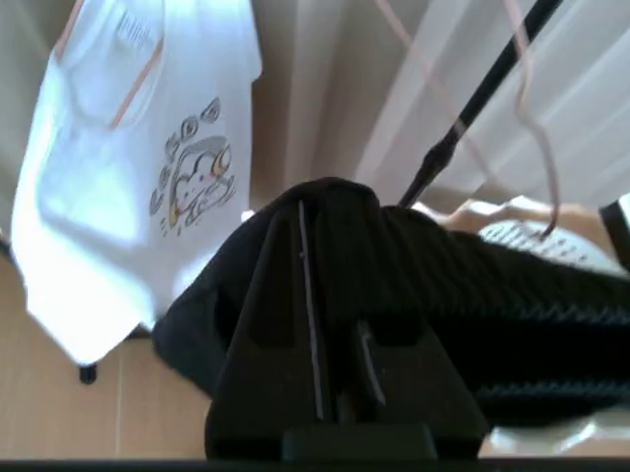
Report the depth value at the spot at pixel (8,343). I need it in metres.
1.206 metres
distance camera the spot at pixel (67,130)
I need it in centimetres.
32.1 centimetres
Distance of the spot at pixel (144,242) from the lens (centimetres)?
56.0 centimetres
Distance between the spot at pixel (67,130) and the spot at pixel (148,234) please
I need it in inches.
10.1 inches
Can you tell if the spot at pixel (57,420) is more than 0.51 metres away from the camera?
yep
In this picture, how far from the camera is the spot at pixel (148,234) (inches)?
22.2 inches
